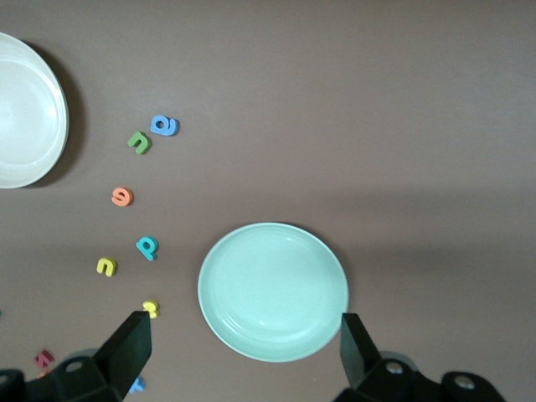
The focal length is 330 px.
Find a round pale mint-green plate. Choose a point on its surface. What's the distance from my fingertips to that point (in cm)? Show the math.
Where the fingertips would meet: at (248, 320), depth ≈ 16.4 cm
Round pale mint-green plate: at (272, 286), depth ≈ 44.9 cm
Ahead = object depth − fingertip depth = 44.9 − 16.4 = 28.5 cm
Right of the fingertips ≈ 1.4 cm
Down from the fingertips ≈ 5.7 cm
Total distance = √(ahead² + right² + down²) = √(28.5² + 1.4² + 5.7²) = 29.1 cm
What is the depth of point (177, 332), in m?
0.482
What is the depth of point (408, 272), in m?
0.430
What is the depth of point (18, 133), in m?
0.440
